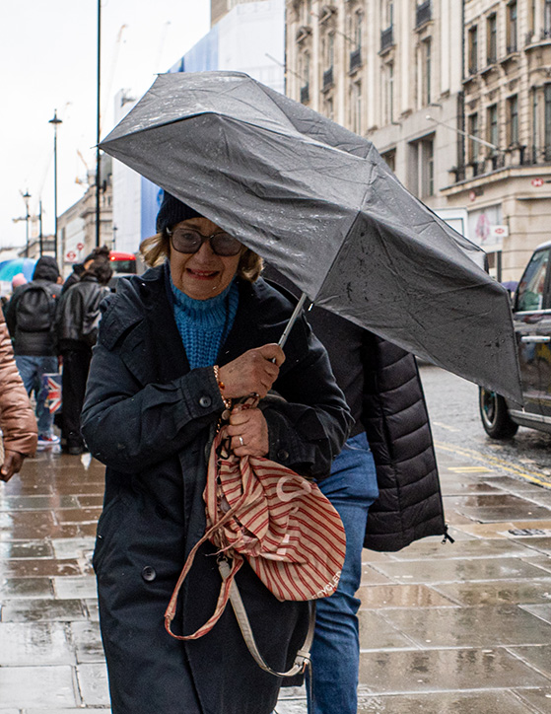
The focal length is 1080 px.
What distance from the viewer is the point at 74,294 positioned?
34.3ft

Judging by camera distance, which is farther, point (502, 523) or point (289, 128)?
point (502, 523)

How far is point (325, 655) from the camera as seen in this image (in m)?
3.13

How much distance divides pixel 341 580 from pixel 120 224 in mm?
27613

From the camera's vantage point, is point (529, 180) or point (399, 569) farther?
point (529, 180)

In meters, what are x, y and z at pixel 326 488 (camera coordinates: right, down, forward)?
(0.16, 0.41, 3.35)

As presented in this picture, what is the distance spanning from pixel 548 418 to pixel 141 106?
855cm

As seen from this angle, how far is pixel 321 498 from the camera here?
8.37 feet

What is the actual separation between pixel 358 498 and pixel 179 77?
1.46 m

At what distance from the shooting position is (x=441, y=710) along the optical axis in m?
3.86

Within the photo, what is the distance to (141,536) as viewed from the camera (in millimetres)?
2396

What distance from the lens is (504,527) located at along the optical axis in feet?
23.7

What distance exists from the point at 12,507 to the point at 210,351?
5.72m

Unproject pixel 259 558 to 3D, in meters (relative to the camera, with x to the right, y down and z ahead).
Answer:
(-0.04, 0.45, 2.42)

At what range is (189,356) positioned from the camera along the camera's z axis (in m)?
2.54

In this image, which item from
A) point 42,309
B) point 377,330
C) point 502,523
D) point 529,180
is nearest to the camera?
point 377,330

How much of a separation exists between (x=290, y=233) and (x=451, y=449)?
9.52m

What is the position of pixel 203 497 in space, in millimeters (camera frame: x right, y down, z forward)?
(-160, 311, 2387)

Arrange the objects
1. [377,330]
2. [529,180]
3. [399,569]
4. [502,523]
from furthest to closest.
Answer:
[529,180]
[502,523]
[399,569]
[377,330]

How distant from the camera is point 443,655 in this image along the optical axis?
448 centimetres

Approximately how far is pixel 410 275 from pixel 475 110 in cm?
3996

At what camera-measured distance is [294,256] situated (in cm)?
213

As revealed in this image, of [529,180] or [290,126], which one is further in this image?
[529,180]
